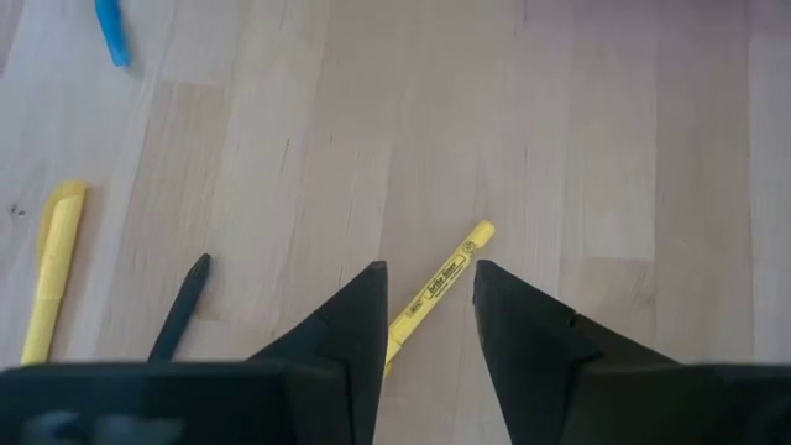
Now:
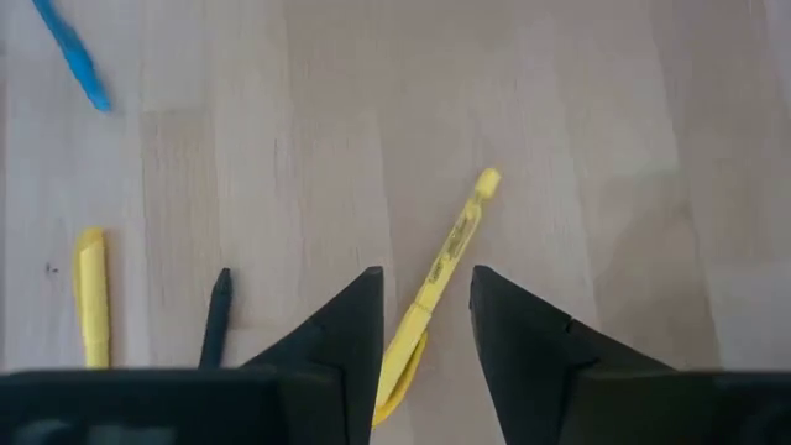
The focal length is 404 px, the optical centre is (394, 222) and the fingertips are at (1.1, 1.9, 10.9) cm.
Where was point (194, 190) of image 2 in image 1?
[194, 167]
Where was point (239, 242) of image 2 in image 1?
[226, 229]
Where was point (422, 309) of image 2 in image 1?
[393, 339]
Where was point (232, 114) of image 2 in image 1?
[252, 104]
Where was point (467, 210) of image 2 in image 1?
[456, 256]
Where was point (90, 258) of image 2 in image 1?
[66, 210]
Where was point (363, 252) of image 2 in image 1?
[348, 269]
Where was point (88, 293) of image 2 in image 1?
[54, 244]
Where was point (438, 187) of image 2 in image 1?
[434, 226]
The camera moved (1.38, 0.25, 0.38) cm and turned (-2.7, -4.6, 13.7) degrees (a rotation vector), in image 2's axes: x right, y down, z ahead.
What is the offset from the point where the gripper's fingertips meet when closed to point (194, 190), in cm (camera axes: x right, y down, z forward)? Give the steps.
Match in image 1: (194, 167)
Lens distortion: small
Corrected for the turn = (194, 167) rotated by (2.7, 4.6, -13.7) degrees = (223, 194)
Disparity in x = 223 - 194 = 29 px
Pixels from centre = 223 - 394 = -171 px
Depth = (focal length · move right - pixels from centre · move ahead) / disparity = (404 · 1.38 - (-171) · 0.38) / 29 = (557.52 - (-64.98)) / 29 = 622.5 / 29 = 21.5 cm
Right of the camera = (x - centre x) · depth / focal length = (194 - 394) · 21.5 / 404 = -10.6 cm
Down from the camera = (y - centre y) · depth / focal length = (190 - 222) · 21.5 / 404 = -1.7 cm
From the fingertips = (right, down, depth) - fingertips = (-10.6, -1.7, 21.5) - (1.1, 1.9, 10.9) = (-11.7, -3.6, 10.6) cm
If I closed now, would that point be between the fingertips? no
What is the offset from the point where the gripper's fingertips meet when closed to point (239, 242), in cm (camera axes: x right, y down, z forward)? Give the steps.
Match in image 1: (226, 229)
Lens distortion: small
Corrected for the turn = (226, 229) rotated by (2.7, 4.6, -13.7) degrees = (267, 245)
Disparity in x = 267 - 239 = 28 px
Pixels from centre = 267 - 394 = -127 px
Depth = (focal length · move right - pixels from centre · move ahead) / disparity = (404 · 1.38 - (-127) · 0.38) / 28 = (557.52 - (-48.26)) / 28 = 605.78 / 28 = 21.6 cm
Right of the camera = (x - centre x) · depth / focal length = (239 - 394) · 21.6 / 404 = -8.3 cm
Down from the camera = (y - centre y) · depth / focal length = (242 - 222) · 21.6 / 404 = 1.1 cm
From the fingertips = (right, down, depth) - fingertips = (-8.3, 1.1, 21.6) - (1.1, 1.9, 10.9) = (-9.4, -0.8, 10.7) cm
If I closed now, would that point be between the fingertips? no
